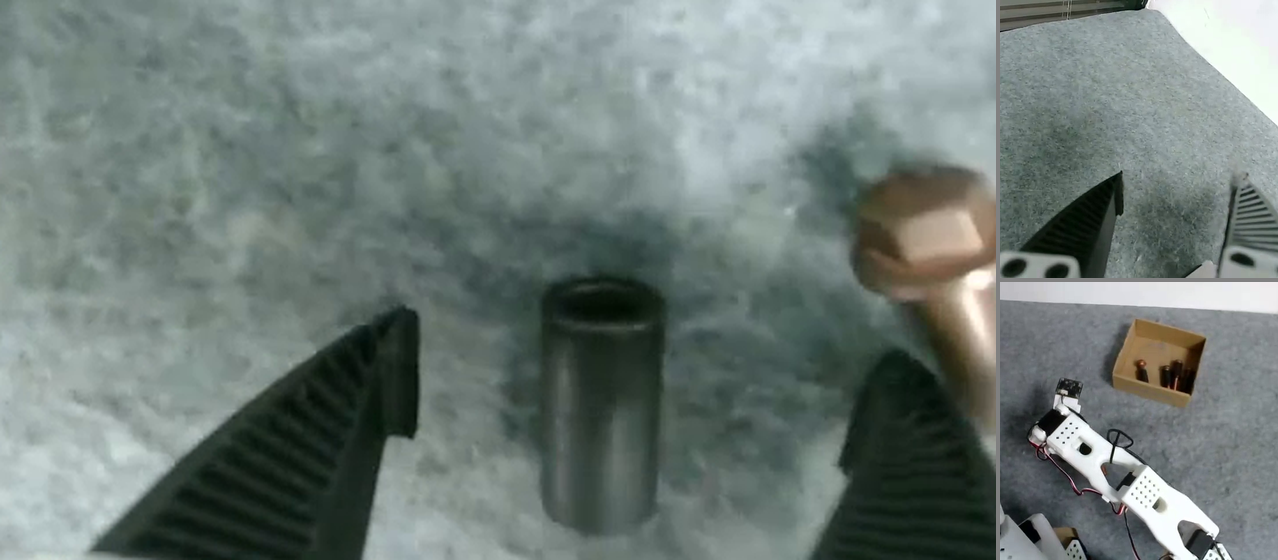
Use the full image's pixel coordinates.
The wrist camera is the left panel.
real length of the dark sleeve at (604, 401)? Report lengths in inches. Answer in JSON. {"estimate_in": 1.5}
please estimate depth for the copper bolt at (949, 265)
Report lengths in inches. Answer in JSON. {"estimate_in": 4.0}
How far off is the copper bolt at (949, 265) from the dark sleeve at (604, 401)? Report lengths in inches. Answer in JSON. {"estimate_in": 1.9}
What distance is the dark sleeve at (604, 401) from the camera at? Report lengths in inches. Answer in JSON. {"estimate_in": 4.5}
